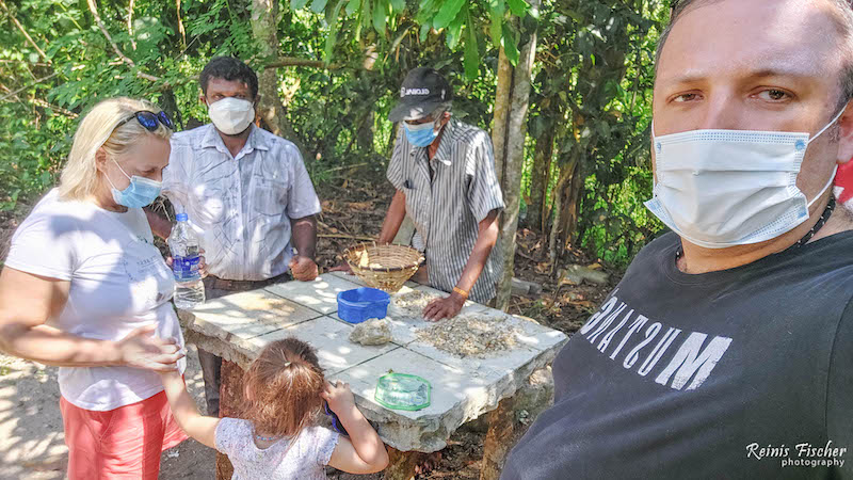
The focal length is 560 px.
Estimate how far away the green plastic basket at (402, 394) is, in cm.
203.1
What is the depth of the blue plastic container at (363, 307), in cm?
266.2
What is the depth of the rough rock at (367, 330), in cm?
243.2
